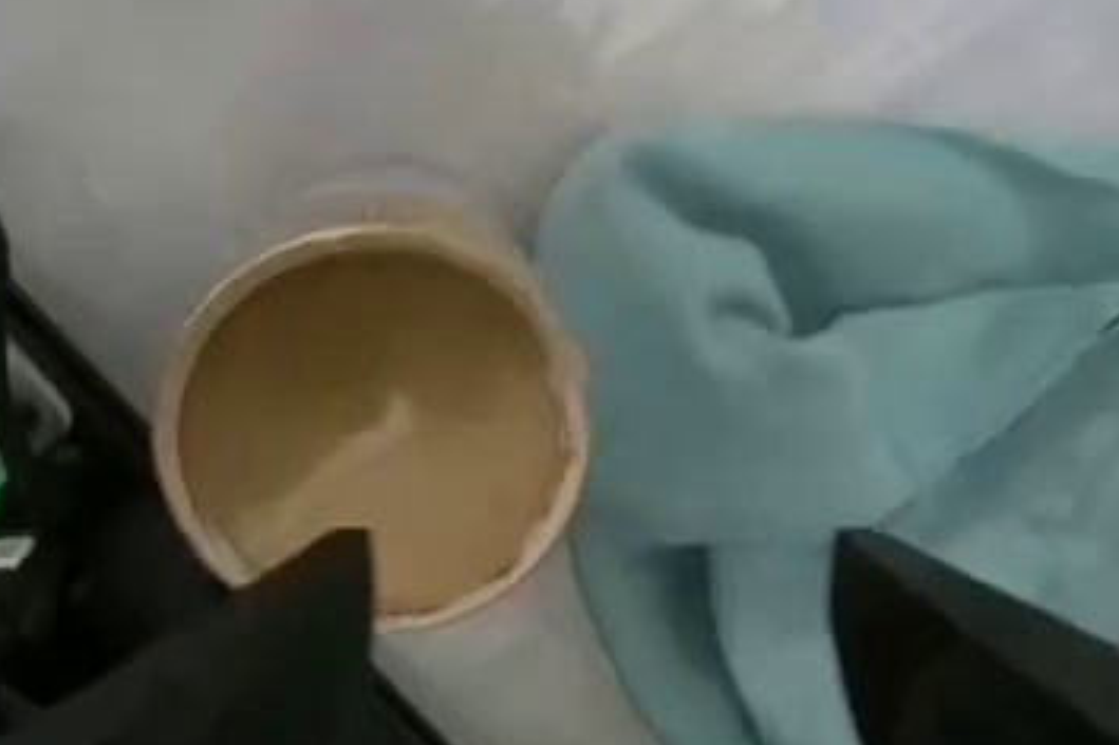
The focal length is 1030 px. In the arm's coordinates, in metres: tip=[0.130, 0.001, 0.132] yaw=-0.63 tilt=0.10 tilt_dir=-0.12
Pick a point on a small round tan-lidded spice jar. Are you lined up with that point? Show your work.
Small round tan-lidded spice jar: pixel (378, 426)
Going straight down, the gripper lands at: (574, 472)
Gap right in the picture ≈ -0.027 m
Gap up in the picture ≈ 0.004 m
Picture right, in the arm's axes = (cos(yaw), sin(yaw)) = (cos(-0.63), sin(-0.63)) = (0.808, -0.589)
Picture up, in the arm's axes = (-sin(yaw), cos(yaw)) = (0.589, 0.808)
Move = gap right * picture right + gap up * picture up = -0.027 * (0.808, -0.589) + 0.004 * (0.589, 0.808) = (-0.019, 0.019) m
Target = tip + move = (0.130, 0.001) + (-0.019, 0.019) = (0.111, 0.020) m
Distance to move = sqrt((-0.019)^2 + 0.019^2) = 0.027 m
Lined up (within 0.02 m)? 0.027 >= 0.02, so no
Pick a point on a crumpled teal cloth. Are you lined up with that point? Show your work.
Crumpled teal cloth: pixel (863, 426)
Going straight down, the gripper lands at: (574, 472)
Gap right in the picture ≈ 0.070 m
Gap up in the picture ≈ -0.018 m, ignoring height (the point only appears above the landing spot because of the viewpoint)
Picture right, in the arm's axes = (cos(yaw), sin(yaw)) = (cos(-0.63), sin(-0.63)) = (0.808, -0.589)
Picture up, in the arm's axes = (-sin(yaw), cos(yaw)) = (0.589, 0.808)
Move = gap right * picture right + gap up * picture up = 0.070 * (0.808, -0.589) + (-0.018) * (0.589, 0.808) = (0.046, -0.056) m
Target = tip + move = (0.130, 0.001) + (0.046, -0.056) = (0.176, -0.055) m
Distance to move = sqrt(0.046^2 + (-0.056)^2) = 0.072 m
Lined up (within 0.02 m)? 0.072 >= 0.02, so no
